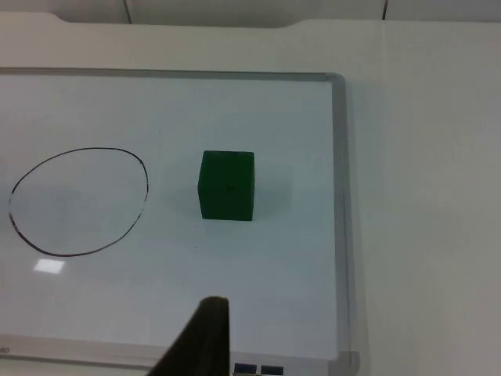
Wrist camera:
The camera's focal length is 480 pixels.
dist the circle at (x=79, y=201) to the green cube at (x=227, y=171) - 0.166 metres
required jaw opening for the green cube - 0.050 metres
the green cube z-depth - 0.434 metres
